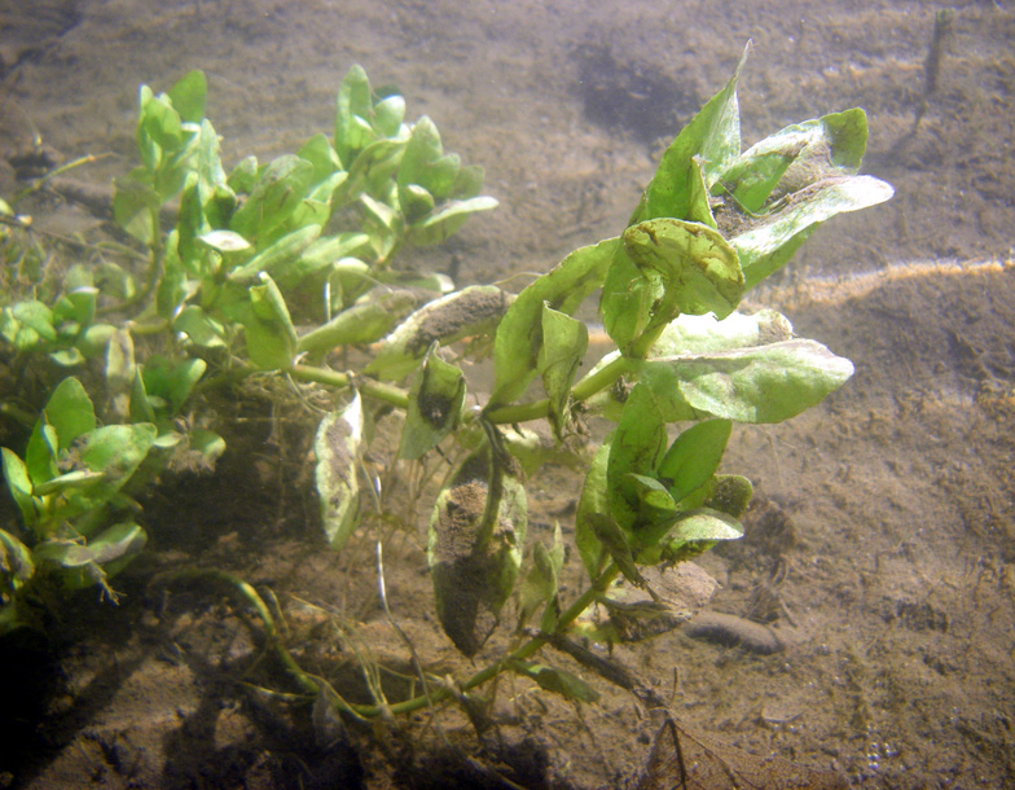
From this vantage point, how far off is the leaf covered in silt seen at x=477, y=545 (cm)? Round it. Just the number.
15

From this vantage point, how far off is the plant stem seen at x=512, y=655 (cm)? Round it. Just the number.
15

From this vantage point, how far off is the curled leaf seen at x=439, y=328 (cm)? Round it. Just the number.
17

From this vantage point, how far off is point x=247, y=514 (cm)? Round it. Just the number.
19

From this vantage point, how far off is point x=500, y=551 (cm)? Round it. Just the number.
15

